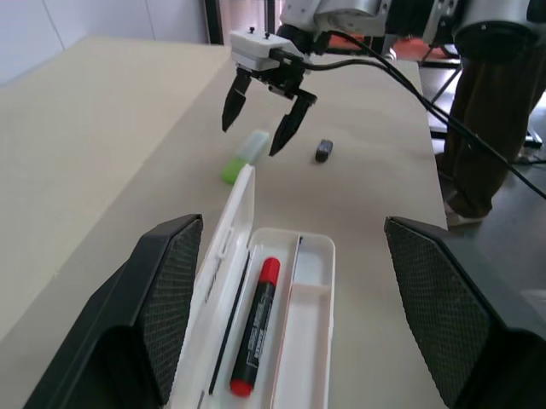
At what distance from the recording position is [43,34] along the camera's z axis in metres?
0.687

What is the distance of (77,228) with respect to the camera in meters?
0.365

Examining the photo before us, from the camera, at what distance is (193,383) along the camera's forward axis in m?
0.219

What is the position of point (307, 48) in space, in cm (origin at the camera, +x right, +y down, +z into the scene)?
(3.8, -17.2, 36.5)

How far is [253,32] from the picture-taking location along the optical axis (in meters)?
0.331

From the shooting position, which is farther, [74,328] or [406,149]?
[406,149]

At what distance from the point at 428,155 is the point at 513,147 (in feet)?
2.490

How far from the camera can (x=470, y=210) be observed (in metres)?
1.208

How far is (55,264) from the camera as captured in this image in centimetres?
33.3

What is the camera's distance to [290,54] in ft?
1.061

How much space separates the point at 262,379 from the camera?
0.817ft

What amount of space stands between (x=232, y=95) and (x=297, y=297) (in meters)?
0.234

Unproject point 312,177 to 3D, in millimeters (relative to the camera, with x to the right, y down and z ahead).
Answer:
(49, -34, 413)

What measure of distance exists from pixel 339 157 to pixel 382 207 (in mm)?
100

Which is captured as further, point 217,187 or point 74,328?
point 217,187

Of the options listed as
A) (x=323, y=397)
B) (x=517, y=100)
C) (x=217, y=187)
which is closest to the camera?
(x=323, y=397)

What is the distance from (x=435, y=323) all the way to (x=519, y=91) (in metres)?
1.099
